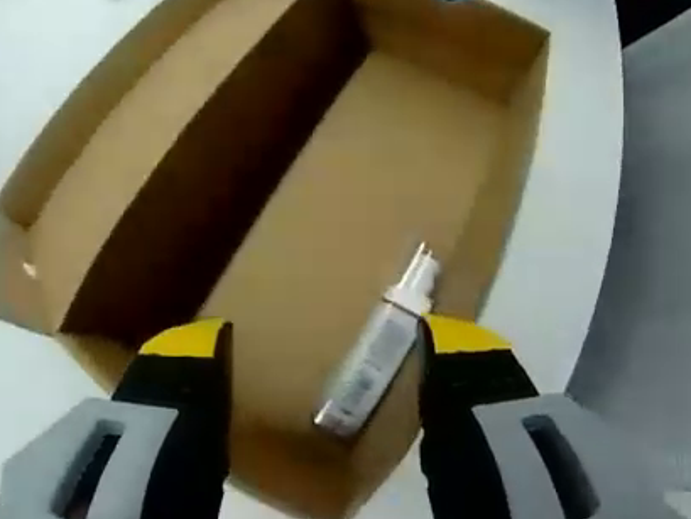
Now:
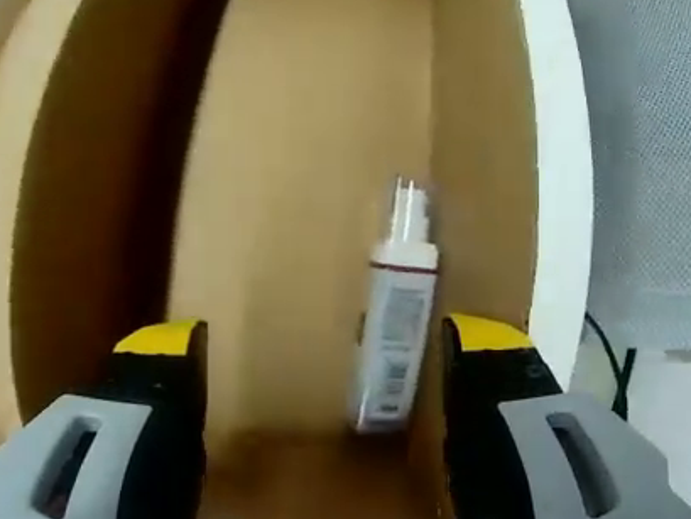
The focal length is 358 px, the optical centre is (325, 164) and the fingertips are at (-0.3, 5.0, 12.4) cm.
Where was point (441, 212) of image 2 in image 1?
[446, 278]
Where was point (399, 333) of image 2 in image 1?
[380, 355]
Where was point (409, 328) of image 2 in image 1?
[389, 354]
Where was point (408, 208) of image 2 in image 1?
[421, 268]
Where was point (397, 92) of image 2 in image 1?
[448, 186]
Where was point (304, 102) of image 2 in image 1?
[377, 174]
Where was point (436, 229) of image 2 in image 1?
[438, 288]
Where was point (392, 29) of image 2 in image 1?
[460, 139]
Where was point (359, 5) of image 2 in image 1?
[440, 114]
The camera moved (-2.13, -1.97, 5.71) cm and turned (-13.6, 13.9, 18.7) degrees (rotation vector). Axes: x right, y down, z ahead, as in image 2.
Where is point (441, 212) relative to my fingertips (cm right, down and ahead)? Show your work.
Match in image 1: (446, 278)
Lens distortion: too large to triangulate
Depth ~ 15.9 cm
Right of the camera ~ 5.4 cm
Down from the camera ~ 2.2 cm
From the fingertips = (right, down, depth) - fingertips = (5.4, 2.2, 15.9) - (-0.3, 5.0, 12.4) = (5.7, -2.8, 3.5) cm
Between the fingers? no
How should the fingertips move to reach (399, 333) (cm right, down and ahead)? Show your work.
Match in image 1: (380, 355)
Lens distortion: large, but it has little effect on this depth
Without the rotation = (380, 355) rotated by (13.6, -13.9, -18.7) degrees = (332, 244)
Disparity in y = 244 - 333 = -89 px
Pixels from centre = 244 - 164 = 80 px
Depth = (focal length * move down - pixels from centre * move ahead) / disparity = (358 * (-1.97) - 80 * 5.71) / (-89) = (-705.26 - 456.8) / (-89) = -1162.06 / (-89) = 13.1 cm
Right of the camera ~ 3.0 cm
Down from the camera ~ 6.9 cm
From the fingertips = (right, down, depth) - fingertips = (3.0, 6.9, 13.1) - (-0.3, 5.0, 12.4) = (3.3, 1.9, 0.7) cm
Between the fingers? maybe
